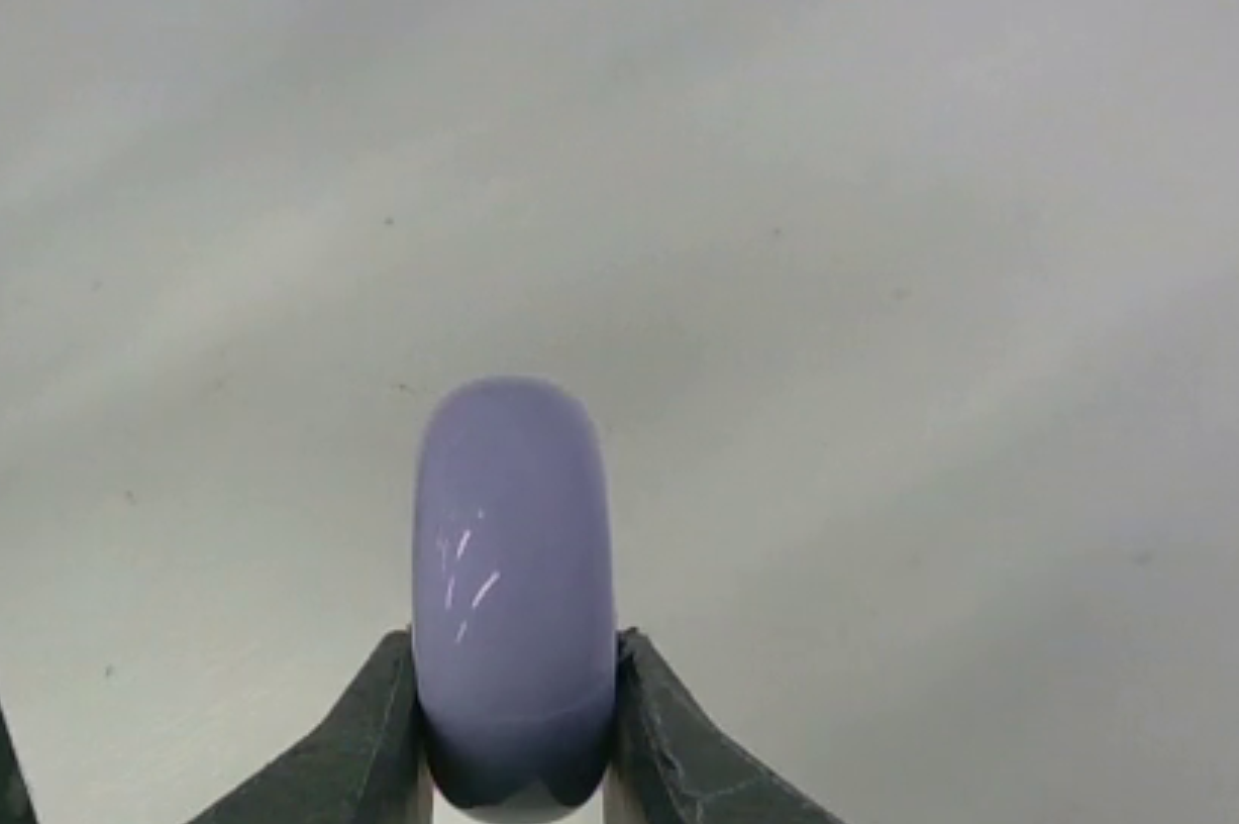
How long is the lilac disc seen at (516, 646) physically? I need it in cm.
4.7
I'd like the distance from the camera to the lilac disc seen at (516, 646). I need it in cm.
11.2
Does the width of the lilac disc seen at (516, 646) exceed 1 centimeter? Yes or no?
yes
